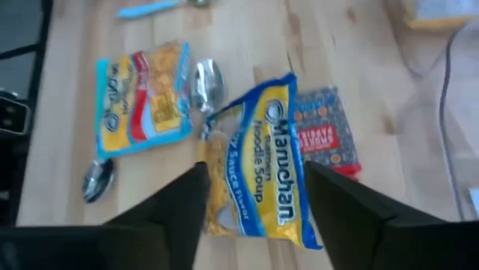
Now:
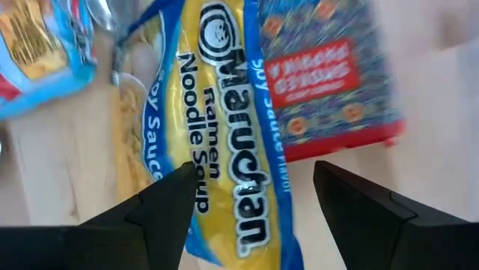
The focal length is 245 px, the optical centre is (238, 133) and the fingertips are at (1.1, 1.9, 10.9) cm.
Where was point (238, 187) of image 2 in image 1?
[278, 187]
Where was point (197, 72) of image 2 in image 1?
[262, 128]
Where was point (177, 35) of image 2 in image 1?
[254, 111]
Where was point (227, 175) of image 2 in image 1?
[274, 180]
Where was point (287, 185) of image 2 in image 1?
[304, 187]
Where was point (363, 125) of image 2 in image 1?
[341, 164]
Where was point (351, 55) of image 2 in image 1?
[335, 132]
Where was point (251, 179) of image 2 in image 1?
[285, 183]
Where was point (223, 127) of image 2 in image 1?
[273, 155]
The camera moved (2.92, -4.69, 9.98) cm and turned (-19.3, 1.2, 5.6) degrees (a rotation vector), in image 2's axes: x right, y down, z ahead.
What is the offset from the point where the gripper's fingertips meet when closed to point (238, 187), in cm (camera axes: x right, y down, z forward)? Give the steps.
Same point in image 1: (278, 187)
Lens distortion: small
Corrected for the turn = (278, 187) rotated by (19.3, -1.2, -5.6) degrees = (273, 100)
Shift in y = 100 - 187 = -87 px
Pixels from centre = 100 - 133 = -33 px
Depth = (focal length * move down - pixels from centre * move ahead) / shift = (245 * (-4.69) - (-33) * 9.98) / (-87) = (-1149.05 - (-329.34)) / (-87) = -819.71 / (-87) = 9.4 cm
Right of the camera = (x - centre x) * depth / focal length = (238 - 238) * 9.4 / 245 = 0.0 cm
Down from the camera = (y - centre y) * depth / focal length = (187 - 133) * 9.4 / 245 = 2.1 cm
Offset = (right, down, depth) - fingertips = (0.0, 2.1, 9.4) - (1.1, 1.9, 10.9) = (-1.1, 0.2, -1.5) cm
Between the fingers? yes
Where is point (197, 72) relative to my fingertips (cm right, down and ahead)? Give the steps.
Same point in image 1: (262, 128)
Lens distortion: small
Corrected for the turn = (262, 128) rotated by (19.3, -1.2, -5.6) degrees = (253, 39)
Shift in x = 253 - 197 = 56 px
Pixels from centre = 253 - 238 = 15 px
Depth = (focal length * move right - pixels from centre * move ahead) / shift = (245 * 2.92 - 15 * 9.98) / 56 = (715.4 - 149.7) / 56 = 565.7 / 56 = 10.1 cm
Right of the camera = (x - centre x) * depth / focal length = (197 - 238) * 10.1 / 245 = -1.7 cm
Down from the camera = (y - centre y) * depth / focal length = (72 - 133) * 10.1 / 245 = -2.5 cm
Offset = (right, down, depth) - fingertips = (-1.7, -2.5, 10.1) - (1.1, 1.9, 10.9) = (-2.8, -4.4, -0.8) cm
Between the fingers? no
